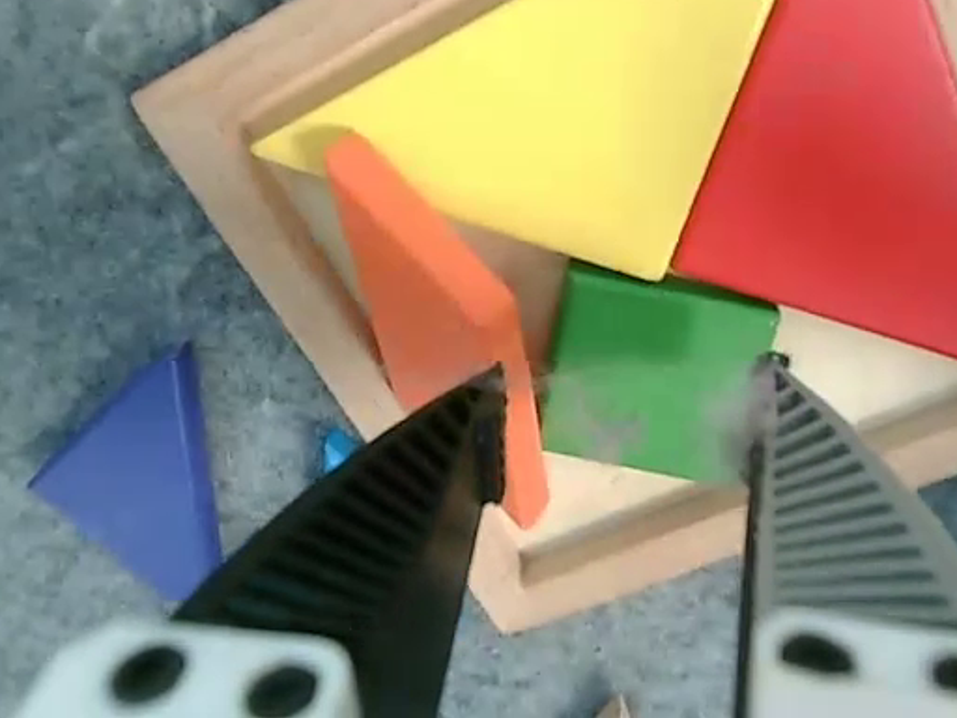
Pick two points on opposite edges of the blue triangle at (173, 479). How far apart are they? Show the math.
True size ~ 3.3 cm
Edge pixels: (102, 408), (220, 526)
Size in the image = sqrt((220 - 102)**2 + (526 - 408)**2) = 167 px
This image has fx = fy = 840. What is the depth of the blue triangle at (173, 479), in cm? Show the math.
Depth = focal length * true size / size in the image = 840 * 3.3 / 167 = 16.6 cm
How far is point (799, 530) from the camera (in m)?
0.089
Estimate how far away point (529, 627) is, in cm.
17.8
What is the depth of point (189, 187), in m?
0.136
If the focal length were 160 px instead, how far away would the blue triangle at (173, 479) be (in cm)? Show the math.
Depth = focal length * true size / size in the image = 160 * 3.3 / 167 = 3.2 cm
